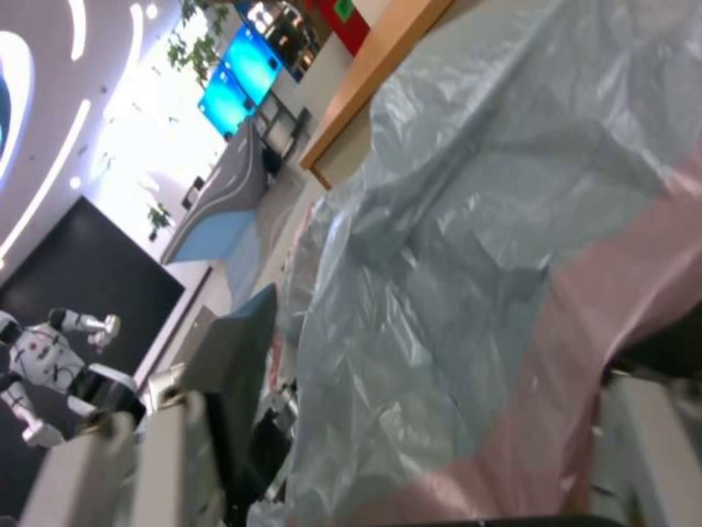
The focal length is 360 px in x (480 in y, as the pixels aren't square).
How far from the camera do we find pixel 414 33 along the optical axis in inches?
13.31

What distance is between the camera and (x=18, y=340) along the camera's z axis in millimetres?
2185

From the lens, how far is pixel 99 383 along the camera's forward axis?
7.856 ft

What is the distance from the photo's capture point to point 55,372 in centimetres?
228.7

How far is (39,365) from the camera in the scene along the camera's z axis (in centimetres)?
222.4
